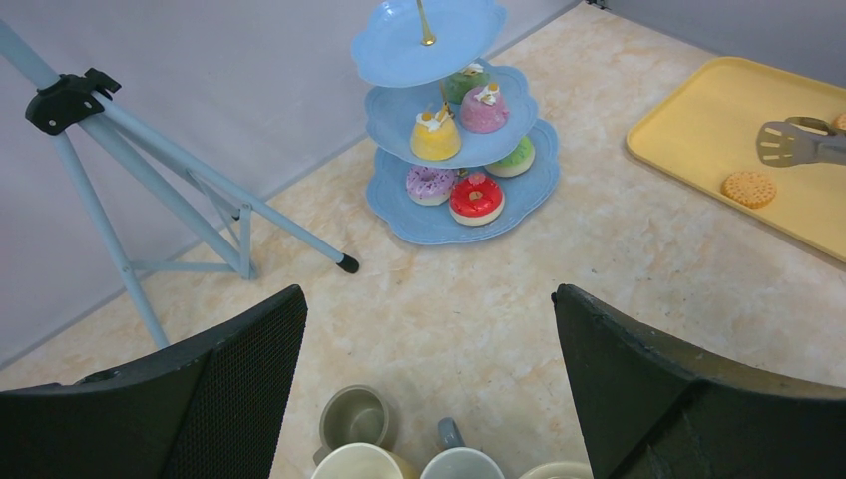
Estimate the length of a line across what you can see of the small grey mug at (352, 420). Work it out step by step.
Physical size ≈ 7.1 cm
Edges: (319, 428), (395, 412)
Apparent size = sqrt((395 - 319)^2 + (428 - 412)^2) = 78 px
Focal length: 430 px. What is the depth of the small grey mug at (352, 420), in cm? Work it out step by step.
Distance from the camera = focal length * physical size / apparent size = 430 * 7.1 / 78 = 39.1 cm
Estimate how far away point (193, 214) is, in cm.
47.6
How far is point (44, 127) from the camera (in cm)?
35.6
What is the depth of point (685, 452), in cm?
7.4
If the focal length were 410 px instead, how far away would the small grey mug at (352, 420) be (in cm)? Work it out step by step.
Distance from the camera = focal length * physical size / apparent size = 410 * 7.1 / 78 = 37.3 cm
